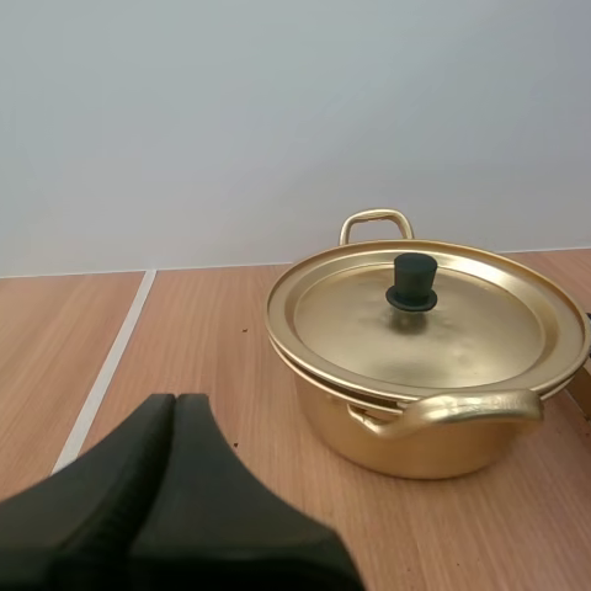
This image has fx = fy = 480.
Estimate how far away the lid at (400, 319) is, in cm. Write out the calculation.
True span ~ 16.6 cm
Opposite edges: (268, 327), (580, 310)
Span in pixels = sqrt((580 - 268)**2 + (327 - 310)**2) = 312 px
Depth = focal length * true span / span in pixels = 480 * 16.6 / 312 = 25.5 cm
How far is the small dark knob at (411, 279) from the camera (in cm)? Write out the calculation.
True span ~ 3.3 cm
Opposite edges: (411, 253), (411, 310)
Span in pixels = 310 - 253 = 57 px
Depth = focal length * true span / span in pixels = 480 * 3.3 / 57 = 27.8 cm
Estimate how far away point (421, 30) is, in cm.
37.5
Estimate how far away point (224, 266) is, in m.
0.502
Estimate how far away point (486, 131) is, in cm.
41.1
